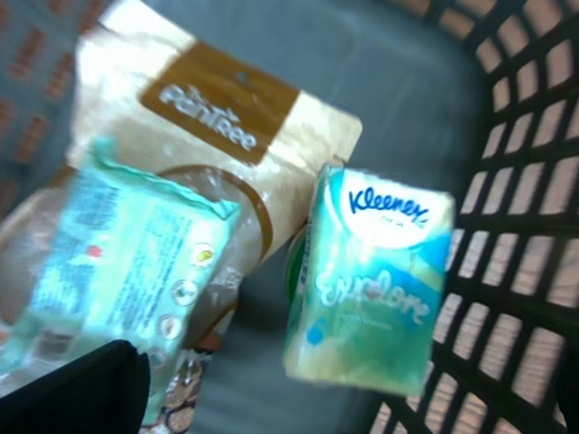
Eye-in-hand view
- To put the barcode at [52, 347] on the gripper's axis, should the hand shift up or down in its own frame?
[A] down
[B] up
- A
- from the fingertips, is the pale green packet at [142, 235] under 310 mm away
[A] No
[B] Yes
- B
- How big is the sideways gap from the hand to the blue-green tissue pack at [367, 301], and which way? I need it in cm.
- Right: 1.1 cm
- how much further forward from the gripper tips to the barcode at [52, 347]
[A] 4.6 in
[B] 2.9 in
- B
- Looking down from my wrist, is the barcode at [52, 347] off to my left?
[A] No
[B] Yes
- B
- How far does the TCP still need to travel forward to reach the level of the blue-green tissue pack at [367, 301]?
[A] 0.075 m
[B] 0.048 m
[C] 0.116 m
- B
